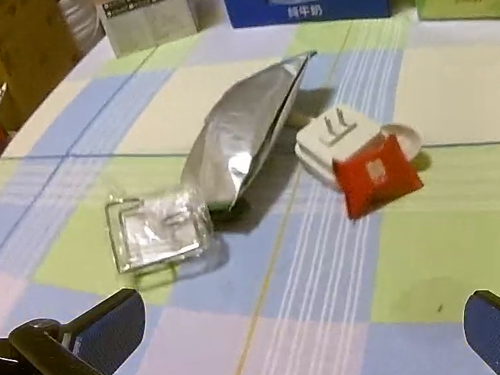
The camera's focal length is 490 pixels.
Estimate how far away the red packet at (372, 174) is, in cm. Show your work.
Real span ~ 4.4 cm
Endpoints: (361, 150), (386, 201)
Span in the image = sqrt((386 - 361)**2 + (201 - 150)**2) = 57 px
Distance = focal length * real span / span in the image = 490 * 4.4 / 57 = 37.8 cm
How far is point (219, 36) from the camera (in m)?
0.655
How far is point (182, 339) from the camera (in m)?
0.304
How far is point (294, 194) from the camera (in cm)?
39.3
